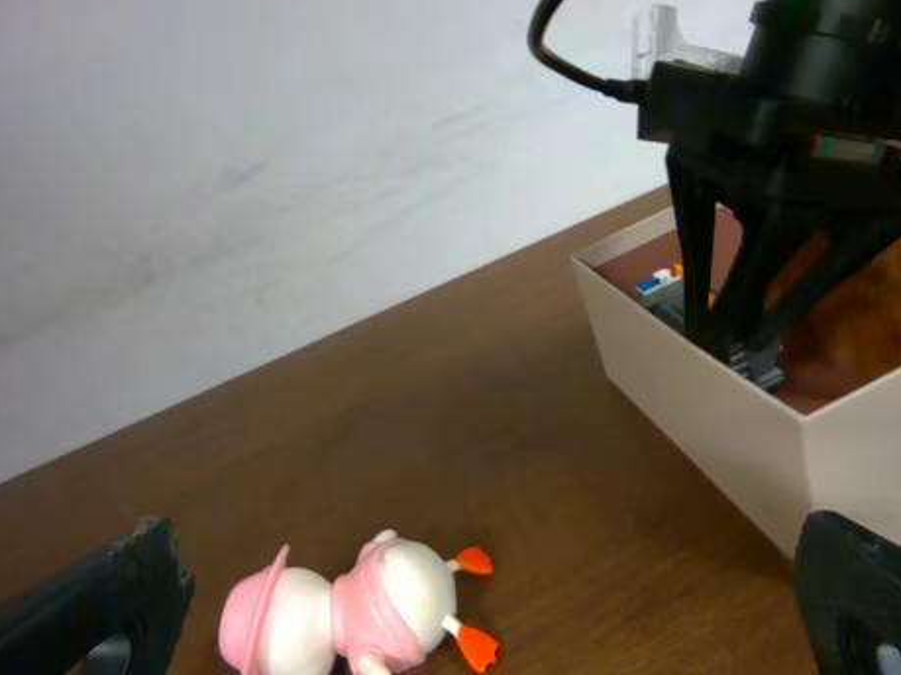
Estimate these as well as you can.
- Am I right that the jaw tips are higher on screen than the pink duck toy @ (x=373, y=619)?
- Yes
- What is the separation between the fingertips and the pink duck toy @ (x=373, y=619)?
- About 203 mm
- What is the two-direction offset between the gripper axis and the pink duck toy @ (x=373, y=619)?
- Left: 52 mm and down: 158 mm
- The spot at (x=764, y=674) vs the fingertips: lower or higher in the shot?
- Lower
